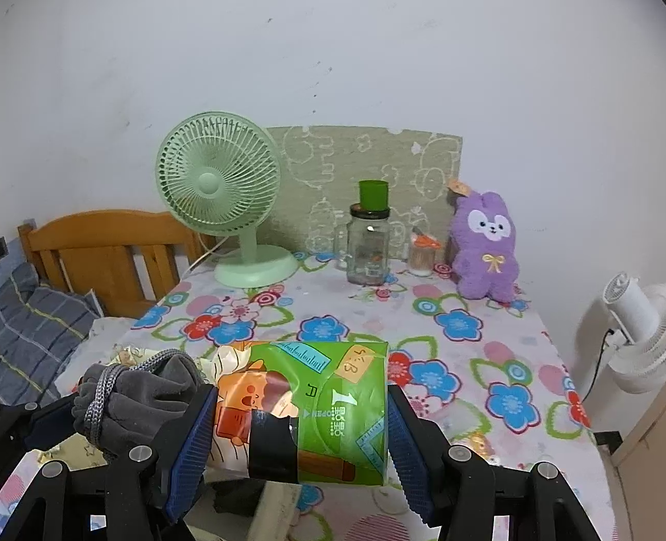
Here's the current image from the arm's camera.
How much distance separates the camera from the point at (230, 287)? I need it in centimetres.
58.1 centimetres
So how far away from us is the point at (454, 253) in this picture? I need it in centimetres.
64.6 centimetres
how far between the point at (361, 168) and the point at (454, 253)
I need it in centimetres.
26.1 centimetres
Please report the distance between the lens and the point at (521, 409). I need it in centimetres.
31.5 centimetres
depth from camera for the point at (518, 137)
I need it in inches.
21.3 inches
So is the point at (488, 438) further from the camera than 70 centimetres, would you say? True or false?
False
